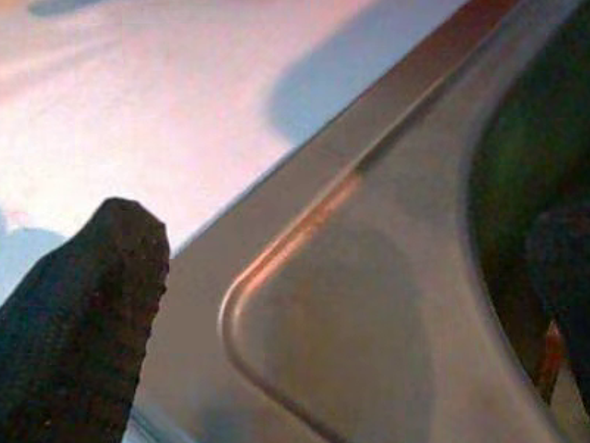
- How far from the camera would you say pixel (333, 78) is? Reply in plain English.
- It's roughly 20.6 cm from the lens.
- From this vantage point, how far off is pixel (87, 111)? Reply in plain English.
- I'd say 21.0 cm.
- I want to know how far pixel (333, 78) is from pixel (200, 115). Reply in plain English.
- Roughly 4.8 cm.
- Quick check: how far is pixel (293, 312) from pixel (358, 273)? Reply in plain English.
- About 2.0 cm, straight-line.
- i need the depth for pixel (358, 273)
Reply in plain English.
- It's about 15.0 cm away.
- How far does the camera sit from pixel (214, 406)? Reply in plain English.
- Pixel (214, 406) sits about 13.1 cm away.
